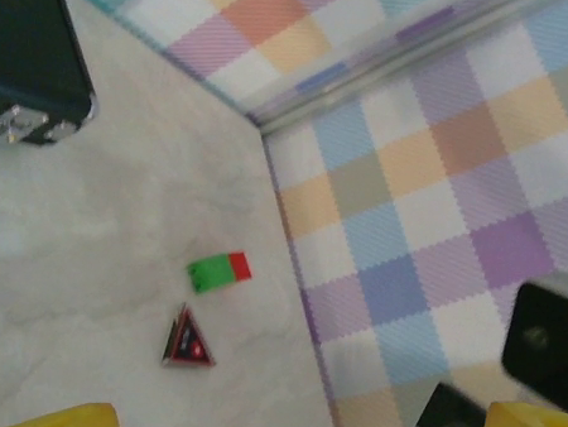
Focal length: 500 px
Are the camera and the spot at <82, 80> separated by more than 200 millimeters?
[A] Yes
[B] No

[A] Yes

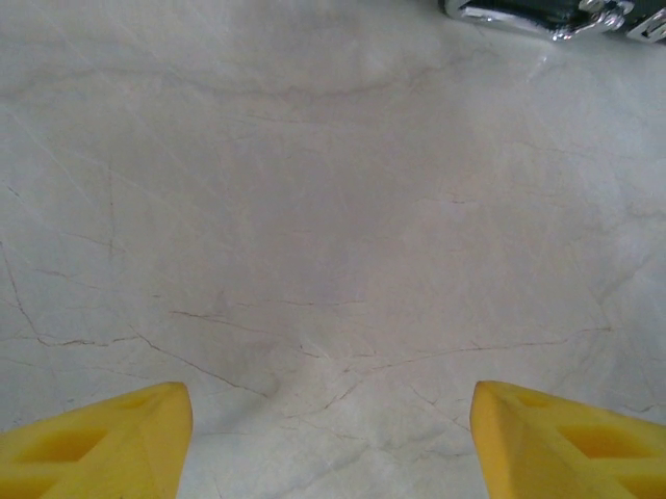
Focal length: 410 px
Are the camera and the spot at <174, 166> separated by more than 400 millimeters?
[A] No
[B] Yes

[A] No

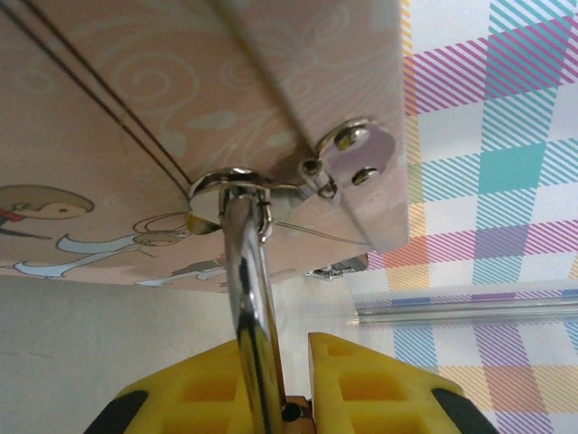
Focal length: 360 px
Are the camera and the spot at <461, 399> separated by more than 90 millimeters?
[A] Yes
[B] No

[B] No

